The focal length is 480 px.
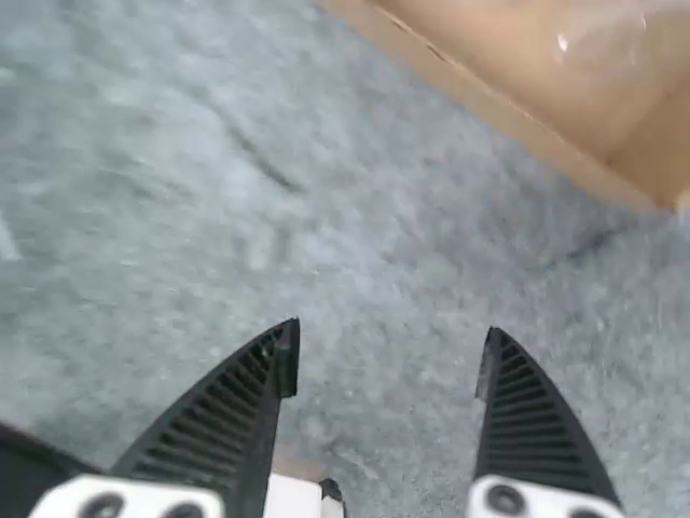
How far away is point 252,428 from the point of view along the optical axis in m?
0.096

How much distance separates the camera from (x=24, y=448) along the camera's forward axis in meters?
0.227

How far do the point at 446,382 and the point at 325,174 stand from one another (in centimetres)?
11.6

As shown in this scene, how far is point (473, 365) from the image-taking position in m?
0.236

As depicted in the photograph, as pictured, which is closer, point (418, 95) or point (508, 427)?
point (508, 427)

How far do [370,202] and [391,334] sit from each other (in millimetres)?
64

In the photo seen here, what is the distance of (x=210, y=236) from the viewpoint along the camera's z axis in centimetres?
21.7

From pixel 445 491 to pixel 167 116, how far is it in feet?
0.735

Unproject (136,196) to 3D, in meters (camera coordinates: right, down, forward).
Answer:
(-0.095, -0.027, 0.211)

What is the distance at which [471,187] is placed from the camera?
21.7cm

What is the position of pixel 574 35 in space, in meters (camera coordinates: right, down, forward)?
(0.092, -0.094, 0.205)

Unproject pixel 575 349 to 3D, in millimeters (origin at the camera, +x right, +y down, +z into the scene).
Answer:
(106, 43, 235)

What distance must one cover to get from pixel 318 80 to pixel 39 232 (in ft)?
0.453

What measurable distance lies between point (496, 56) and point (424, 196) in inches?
2.57

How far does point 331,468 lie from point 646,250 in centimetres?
18.4

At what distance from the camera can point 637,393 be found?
0.242 m

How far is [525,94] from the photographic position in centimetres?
20.9

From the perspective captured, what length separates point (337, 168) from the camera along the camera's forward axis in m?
0.213

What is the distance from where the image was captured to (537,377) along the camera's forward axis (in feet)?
0.352

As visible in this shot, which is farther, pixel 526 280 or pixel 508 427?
pixel 526 280
